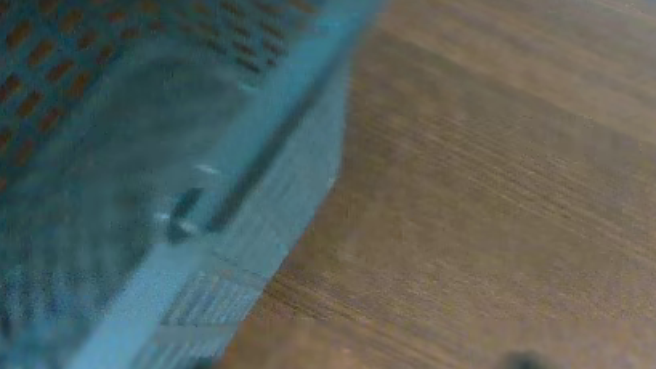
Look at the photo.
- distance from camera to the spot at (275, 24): 39 cm
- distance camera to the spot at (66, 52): 44 cm
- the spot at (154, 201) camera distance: 44 cm
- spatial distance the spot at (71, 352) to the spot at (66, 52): 24 cm
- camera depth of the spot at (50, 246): 44 cm
